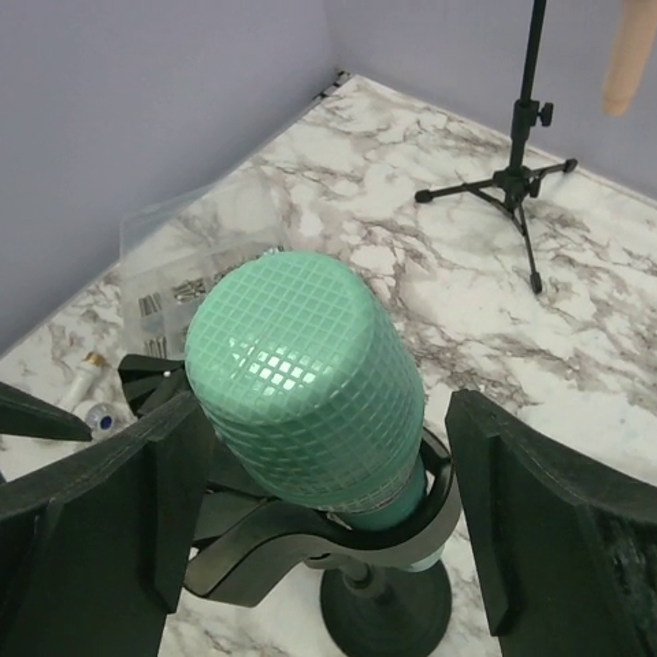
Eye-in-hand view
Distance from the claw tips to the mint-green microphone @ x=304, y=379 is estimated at 6.5 cm.
